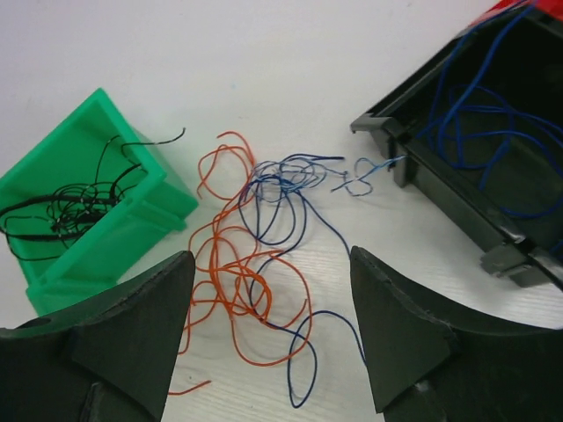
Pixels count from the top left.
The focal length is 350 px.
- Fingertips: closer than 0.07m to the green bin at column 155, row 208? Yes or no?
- no
